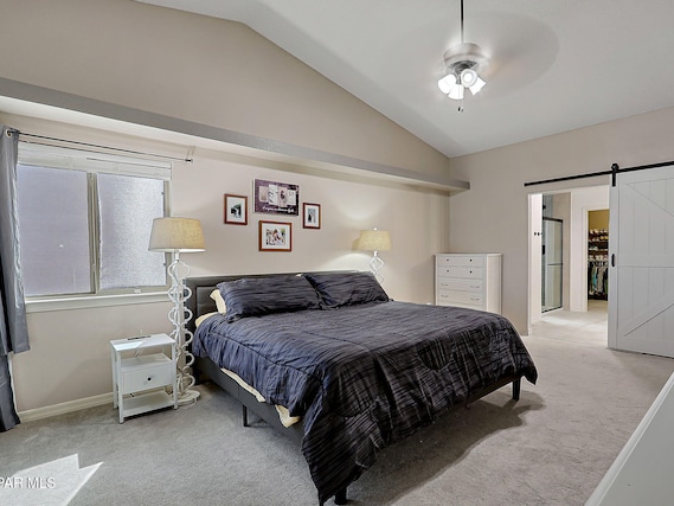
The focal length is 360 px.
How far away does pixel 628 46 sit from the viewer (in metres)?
3.05

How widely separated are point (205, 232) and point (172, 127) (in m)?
0.98

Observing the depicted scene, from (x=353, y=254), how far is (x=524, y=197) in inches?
98.0

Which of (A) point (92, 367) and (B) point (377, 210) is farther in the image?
(B) point (377, 210)

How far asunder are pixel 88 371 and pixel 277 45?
3537 mm

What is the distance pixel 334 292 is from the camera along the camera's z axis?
3.63 m

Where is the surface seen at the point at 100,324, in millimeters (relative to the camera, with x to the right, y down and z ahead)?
(-1911, 575, 3021)

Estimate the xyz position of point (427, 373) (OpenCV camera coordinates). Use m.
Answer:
(0.53, 0.71, 2.11)

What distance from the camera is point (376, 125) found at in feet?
15.7

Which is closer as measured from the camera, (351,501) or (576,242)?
(351,501)

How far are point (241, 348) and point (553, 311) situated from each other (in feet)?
20.9

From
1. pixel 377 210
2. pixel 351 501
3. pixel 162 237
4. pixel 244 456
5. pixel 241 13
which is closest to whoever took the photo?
pixel 351 501

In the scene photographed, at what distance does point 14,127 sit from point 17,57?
47 cm

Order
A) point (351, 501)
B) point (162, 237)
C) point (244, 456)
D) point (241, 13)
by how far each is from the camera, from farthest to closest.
point (241, 13) > point (162, 237) > point (244, 456) > point (351, 501)

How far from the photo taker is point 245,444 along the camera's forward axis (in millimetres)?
2293

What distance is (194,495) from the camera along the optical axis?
183 centimetres

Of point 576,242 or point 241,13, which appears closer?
point 241,13

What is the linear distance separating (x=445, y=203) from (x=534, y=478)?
14.6 feet

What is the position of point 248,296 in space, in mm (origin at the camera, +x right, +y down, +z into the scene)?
(-740, 367, 3076)

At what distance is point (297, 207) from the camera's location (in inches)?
162

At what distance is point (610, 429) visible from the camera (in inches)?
91.1

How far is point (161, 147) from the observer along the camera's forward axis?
10.7 feet

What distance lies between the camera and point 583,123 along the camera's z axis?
166 inches
